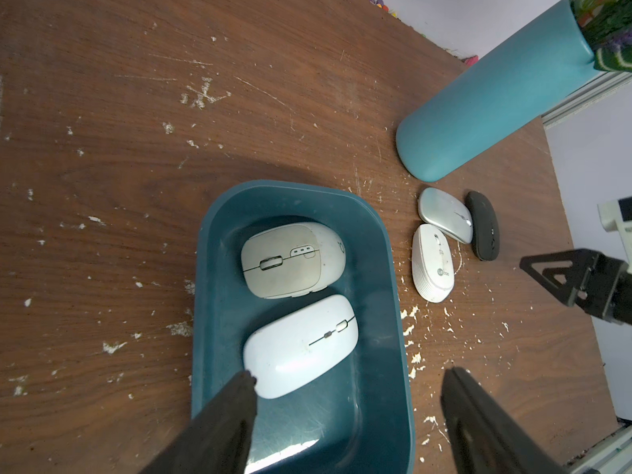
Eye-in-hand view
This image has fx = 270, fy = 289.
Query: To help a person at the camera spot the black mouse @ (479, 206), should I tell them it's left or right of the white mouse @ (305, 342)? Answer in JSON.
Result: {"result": "right"}
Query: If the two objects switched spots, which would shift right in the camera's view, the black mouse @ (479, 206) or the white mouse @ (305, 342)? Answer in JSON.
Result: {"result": "the white mouse"}
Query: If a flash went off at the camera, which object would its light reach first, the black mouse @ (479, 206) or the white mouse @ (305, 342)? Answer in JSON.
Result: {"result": "the white mouse"}
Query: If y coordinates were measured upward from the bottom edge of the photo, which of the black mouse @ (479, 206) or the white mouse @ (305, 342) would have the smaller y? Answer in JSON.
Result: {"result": "the white mouse"}
